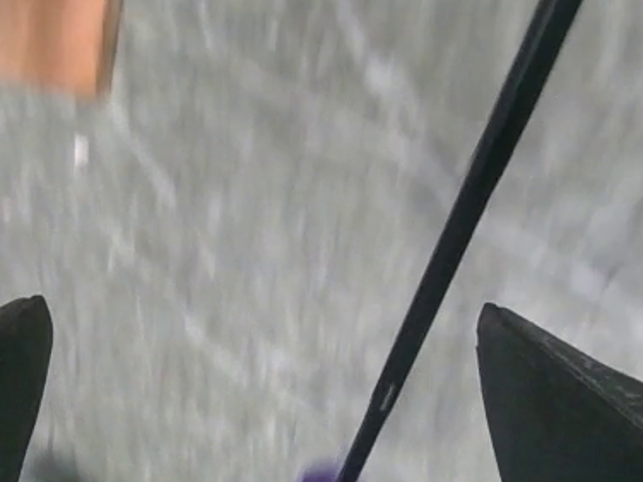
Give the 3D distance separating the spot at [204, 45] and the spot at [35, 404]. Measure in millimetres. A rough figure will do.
274 millimeters or so.
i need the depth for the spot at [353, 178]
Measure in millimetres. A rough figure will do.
I'd estimate 357 millimeters.
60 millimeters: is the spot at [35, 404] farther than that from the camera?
yes
